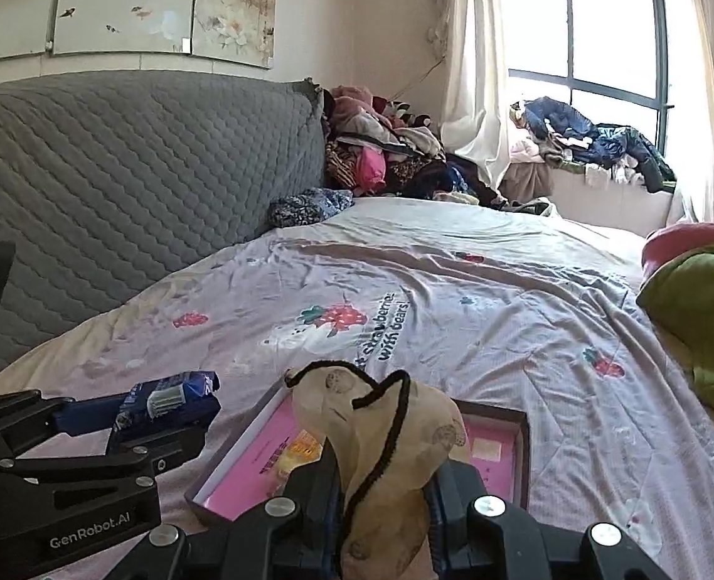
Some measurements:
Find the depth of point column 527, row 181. about 235.3 cm
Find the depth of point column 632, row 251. about 105.6 cm
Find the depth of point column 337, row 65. about 223.1 cm
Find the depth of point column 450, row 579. about 5.4 cm
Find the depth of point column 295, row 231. about 123.2 cm
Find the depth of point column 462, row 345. about 56.0 cm
